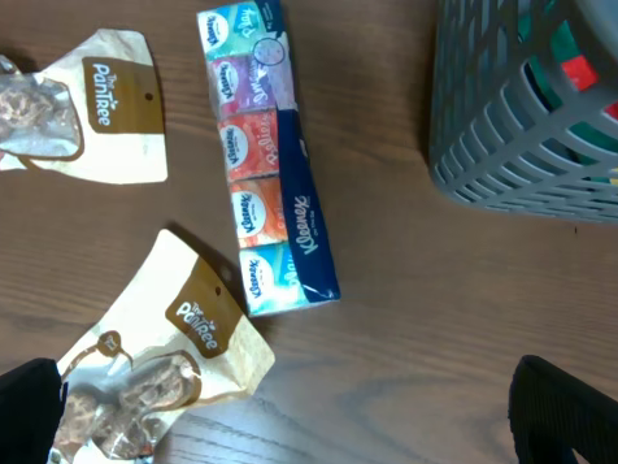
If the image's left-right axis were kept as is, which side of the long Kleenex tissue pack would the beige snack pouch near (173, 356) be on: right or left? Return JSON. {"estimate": "left"}
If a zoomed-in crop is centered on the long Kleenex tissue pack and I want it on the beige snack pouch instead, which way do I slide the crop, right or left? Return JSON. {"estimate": "left"}
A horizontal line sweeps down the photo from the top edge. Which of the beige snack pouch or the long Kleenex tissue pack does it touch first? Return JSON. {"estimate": "the long Kleenex tissue pack"}
